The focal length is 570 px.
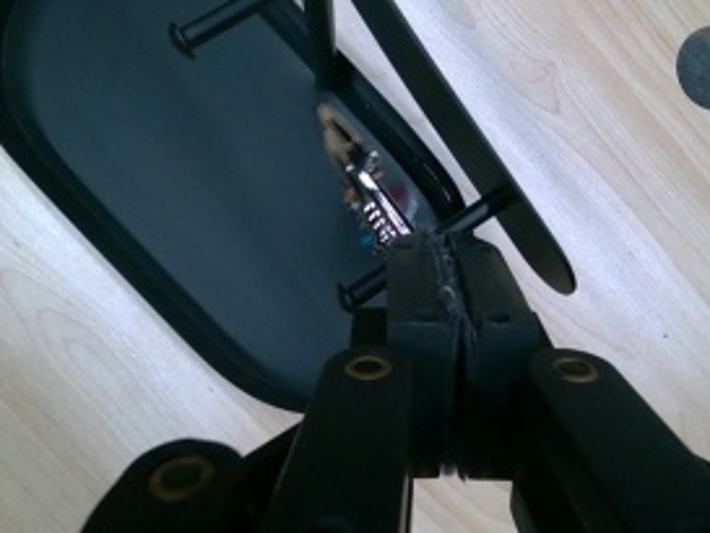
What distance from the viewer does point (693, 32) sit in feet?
1.04

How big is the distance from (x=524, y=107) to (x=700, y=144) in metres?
0.11

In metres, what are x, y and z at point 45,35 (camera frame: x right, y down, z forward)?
(-0.166, -0.125, 0.313)

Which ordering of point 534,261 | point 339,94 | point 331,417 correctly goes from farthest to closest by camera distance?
point 339,94 → point 534,261 → point 331,417

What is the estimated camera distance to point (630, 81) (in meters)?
0.32

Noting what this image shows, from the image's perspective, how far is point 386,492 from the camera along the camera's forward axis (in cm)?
5.4

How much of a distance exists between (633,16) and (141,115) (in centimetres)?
28.5

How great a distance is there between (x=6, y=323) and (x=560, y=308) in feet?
1.01

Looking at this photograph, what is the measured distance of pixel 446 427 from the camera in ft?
0.27

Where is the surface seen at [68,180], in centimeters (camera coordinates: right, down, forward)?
(-15.4, -4.7, 31.5)

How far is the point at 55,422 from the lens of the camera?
12.55 inches

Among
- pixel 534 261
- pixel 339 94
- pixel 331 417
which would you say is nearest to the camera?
pixel 331 417

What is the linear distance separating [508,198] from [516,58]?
0.793 feet

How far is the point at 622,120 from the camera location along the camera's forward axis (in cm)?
31.7

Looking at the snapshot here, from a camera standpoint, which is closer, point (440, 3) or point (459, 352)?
point (459, 352)

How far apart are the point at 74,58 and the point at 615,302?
33.1 cm

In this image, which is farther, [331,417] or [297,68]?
[297,68]

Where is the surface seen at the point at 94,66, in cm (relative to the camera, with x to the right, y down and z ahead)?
(-14.1, -10.9, 31.5)

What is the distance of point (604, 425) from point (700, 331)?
0.31 m

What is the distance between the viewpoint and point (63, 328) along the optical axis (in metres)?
0.32

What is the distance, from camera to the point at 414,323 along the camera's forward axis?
8.2 cm

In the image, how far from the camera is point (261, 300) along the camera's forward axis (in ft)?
1.04

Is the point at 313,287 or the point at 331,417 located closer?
the point at 331,417
